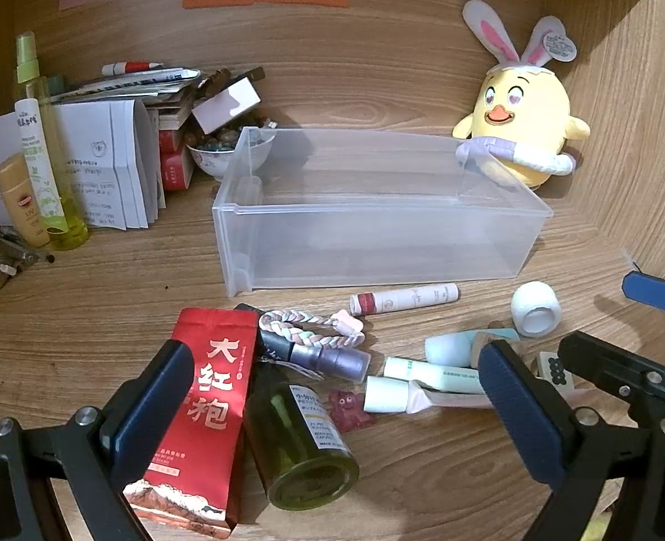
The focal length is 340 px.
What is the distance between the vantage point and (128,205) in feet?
0.934

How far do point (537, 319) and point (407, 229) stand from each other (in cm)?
12.0

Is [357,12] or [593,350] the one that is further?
[357,12]

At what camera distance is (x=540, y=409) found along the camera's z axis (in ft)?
0.226

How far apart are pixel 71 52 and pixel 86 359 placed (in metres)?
0.387

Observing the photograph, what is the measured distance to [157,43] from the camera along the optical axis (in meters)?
0.313

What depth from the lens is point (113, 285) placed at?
0.247 metres

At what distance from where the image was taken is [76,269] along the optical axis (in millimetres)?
254

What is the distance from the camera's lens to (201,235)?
0.307m

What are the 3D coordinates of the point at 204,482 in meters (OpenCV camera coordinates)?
(-0.057, 0.096, 0.125)

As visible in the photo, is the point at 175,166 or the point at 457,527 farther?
the point at 175,166

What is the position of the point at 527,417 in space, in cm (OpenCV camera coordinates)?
(5.0, 3.9, 7.3)

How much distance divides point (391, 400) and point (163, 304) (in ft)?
0.584

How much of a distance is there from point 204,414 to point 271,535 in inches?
2.80

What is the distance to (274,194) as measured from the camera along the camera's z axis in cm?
36.2

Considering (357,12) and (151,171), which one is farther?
(357,12)

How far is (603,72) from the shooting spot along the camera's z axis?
288 millimetres

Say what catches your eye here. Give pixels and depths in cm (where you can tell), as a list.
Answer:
- green bottle [303, 443]: 12.7 cm
- purple tube [330, 360]: 19.1 cm
- red tea packet [203, 414]: 15.6 cm
- bowl [230, 152]
- empty clear plastic bin [376, 208]
